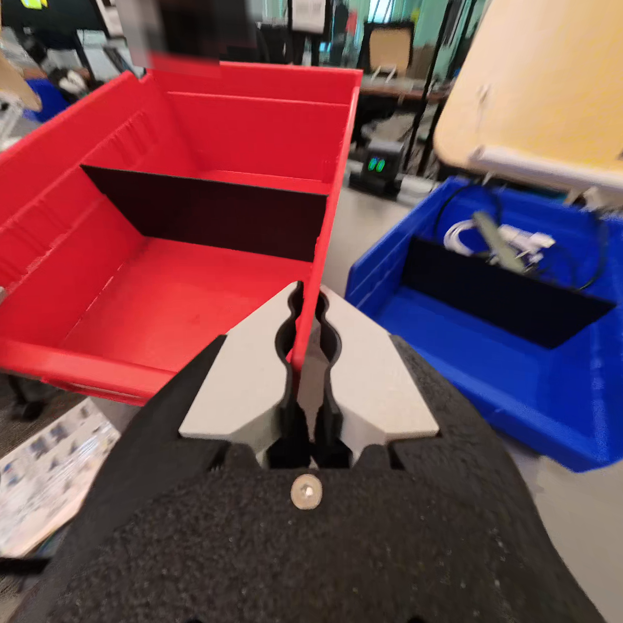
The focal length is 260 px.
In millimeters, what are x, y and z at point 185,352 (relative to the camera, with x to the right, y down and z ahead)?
(-97, 32, 202)

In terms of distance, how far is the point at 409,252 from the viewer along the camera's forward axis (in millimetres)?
326

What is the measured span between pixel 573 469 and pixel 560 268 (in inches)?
10.60

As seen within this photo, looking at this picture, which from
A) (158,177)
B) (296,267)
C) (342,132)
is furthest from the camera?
(342,132)

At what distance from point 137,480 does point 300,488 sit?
0.114ft

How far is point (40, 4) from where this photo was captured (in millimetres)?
2160

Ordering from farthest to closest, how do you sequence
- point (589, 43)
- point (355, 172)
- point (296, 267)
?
point (355, 172)
point (589, 43)
point (296, 267)

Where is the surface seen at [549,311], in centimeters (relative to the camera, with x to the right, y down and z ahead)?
(24.5, 0.0, 26.9)

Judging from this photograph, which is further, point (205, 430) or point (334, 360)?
point (334, 360)

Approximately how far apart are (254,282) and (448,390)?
191 mm

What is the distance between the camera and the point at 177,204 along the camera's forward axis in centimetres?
21.7

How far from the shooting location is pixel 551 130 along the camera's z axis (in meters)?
0.34

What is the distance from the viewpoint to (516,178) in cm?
36.8

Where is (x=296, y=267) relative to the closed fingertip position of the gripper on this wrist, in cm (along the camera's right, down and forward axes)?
(-1.3, -2.6, 9.3)

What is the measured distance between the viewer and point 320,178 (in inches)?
12.36

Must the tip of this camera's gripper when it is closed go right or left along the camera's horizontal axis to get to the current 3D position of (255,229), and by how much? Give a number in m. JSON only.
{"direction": "left", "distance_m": 0.047}

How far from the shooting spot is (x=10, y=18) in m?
2.09

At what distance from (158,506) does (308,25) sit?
1.13 meters

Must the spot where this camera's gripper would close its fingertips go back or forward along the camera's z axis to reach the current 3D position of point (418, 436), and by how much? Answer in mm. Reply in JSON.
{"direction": "back", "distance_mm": 89}

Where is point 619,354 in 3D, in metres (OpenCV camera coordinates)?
(0.242, 0.034, 0.205)

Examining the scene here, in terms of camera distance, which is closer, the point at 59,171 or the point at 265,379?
the point at 265,379

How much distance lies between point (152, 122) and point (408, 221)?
0.29m

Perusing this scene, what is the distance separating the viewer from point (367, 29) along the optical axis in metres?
2.10

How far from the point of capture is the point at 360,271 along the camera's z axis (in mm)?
232

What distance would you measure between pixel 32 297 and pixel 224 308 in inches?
5.06

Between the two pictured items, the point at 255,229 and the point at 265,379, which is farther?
the point at 255,229

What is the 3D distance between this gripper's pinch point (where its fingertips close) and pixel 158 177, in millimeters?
149
